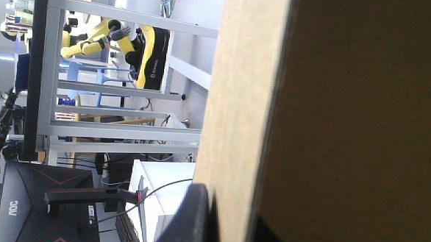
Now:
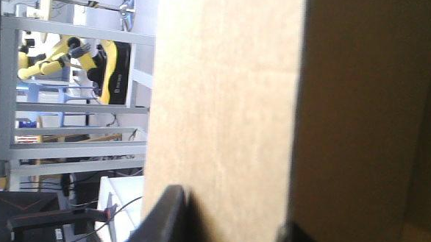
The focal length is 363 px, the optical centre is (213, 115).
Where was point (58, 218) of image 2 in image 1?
[91, 196]
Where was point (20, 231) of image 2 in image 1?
[56, 204]
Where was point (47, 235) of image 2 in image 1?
[80, 210]
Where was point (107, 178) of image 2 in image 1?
[139, 161]
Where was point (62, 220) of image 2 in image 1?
[95, 198]
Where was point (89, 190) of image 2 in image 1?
[121, 171]
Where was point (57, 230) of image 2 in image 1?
[89, 207]
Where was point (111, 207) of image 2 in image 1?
[142, 190]
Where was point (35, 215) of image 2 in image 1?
[71, 191]
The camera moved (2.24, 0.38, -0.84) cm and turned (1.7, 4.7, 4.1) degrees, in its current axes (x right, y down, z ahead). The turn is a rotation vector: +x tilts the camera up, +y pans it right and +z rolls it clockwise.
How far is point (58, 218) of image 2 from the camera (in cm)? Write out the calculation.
In image 1: (91, 196)
Lens distortion: small
Without the rotation = (91, 196) rotated by (-1.7, -4.7, -4.1) degrees = (63, 220)
Disparity in x = 63 - 58 = 5 px, too small to triangulate
Estimated depth ≈ 153.2 cm
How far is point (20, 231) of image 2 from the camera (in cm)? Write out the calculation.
In image 1: (56, 204)
Lens distortion: small
Without the rotation = (56, 204) rotated by (-1.7, -4.7, -4.1) degrees = (25, 232)
Disparity in x = 25 - 20 = 5 px, too small to triangulate
Estimated depth ≈ 143.2 cm
